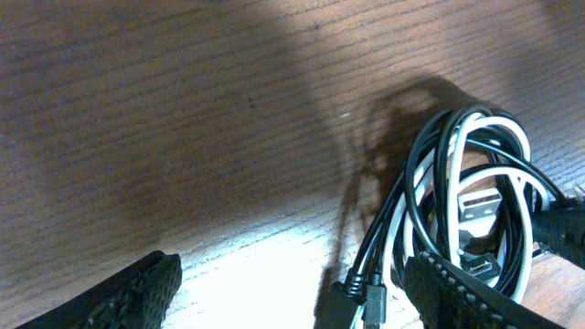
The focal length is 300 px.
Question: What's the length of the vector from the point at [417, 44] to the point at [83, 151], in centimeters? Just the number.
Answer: 13.6

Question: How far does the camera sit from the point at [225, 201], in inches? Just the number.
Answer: 4.5

